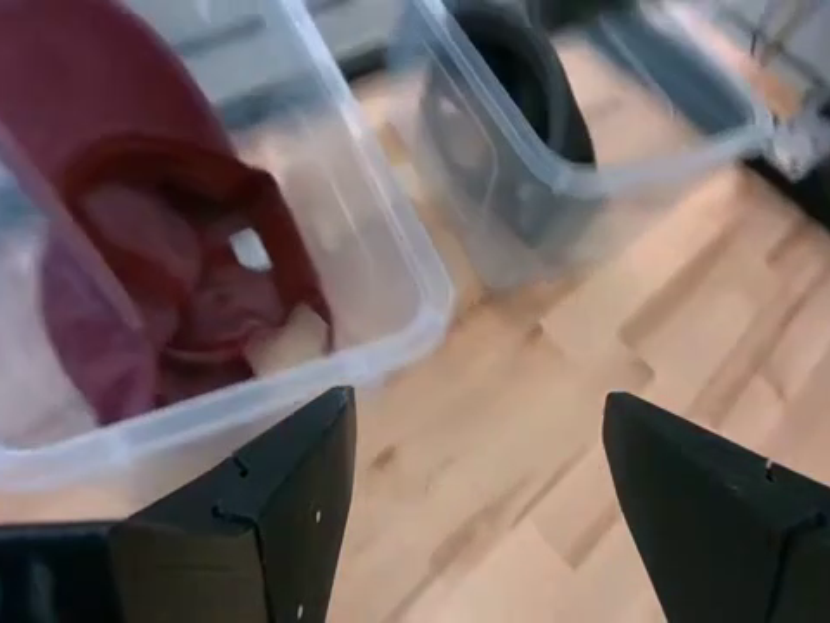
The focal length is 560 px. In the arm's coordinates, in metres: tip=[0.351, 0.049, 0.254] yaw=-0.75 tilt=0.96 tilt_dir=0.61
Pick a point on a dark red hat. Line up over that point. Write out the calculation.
Dark red hat: at (139, 260)
Where the gripper would land: (326, 593)
Error right in the image ≈ -0.133 m
Error up in the image ≈ 0.160 m
Image right, in the arm's axes = (cos(yaw), sin(yaw)) = (cos(-0.75), sin(-0.75)) = (0.732, -0.682)
Image up, in the arm's axes = (-sin(yaw), cos(yaw)) = (0.682, 0.732)
Move = error right × image right + error up × image up = -0.133 × (0.732, -0.682) + 0.160 × (0.682, 0.732) = (0.012, 0.208) m
Target = tip + move = (0.351, 0.049) + (0.012, 0.208) = (0.363, 0.257) m
Distance to move = √(0.012² + 0.208²) = 0.208 m
Lined up before moving (within 0.02 m)? 0.208 ≥ 0.02, so no
